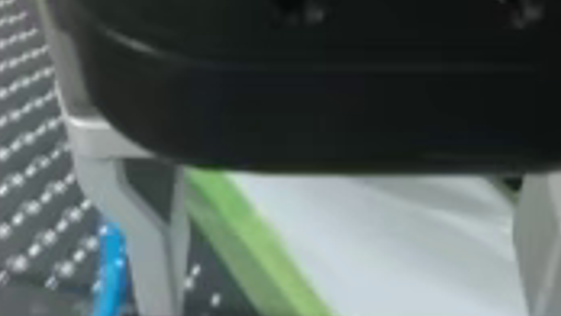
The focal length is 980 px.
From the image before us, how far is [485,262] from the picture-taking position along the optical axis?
654 millimetres

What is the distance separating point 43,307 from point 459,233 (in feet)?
1.308

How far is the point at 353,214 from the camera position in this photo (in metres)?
0.607

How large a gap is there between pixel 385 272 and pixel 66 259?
216mm

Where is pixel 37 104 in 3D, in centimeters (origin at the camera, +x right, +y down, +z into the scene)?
(-12.2, -2.6, 49.7)

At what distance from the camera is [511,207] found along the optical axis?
0.826 meters

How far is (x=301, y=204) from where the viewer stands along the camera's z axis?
0.571 meters

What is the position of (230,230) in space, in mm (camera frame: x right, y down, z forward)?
(-25, 36, 485)

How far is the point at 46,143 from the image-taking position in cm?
46.6

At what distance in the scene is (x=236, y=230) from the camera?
1.606ft

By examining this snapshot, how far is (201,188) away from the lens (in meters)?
0.512

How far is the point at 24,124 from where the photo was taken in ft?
1.540

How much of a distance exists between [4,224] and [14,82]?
0.142m

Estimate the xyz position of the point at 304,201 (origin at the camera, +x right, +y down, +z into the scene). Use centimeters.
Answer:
(1.4, 2.6, 57.7)

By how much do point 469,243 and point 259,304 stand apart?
281 mm

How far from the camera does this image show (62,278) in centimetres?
37.2
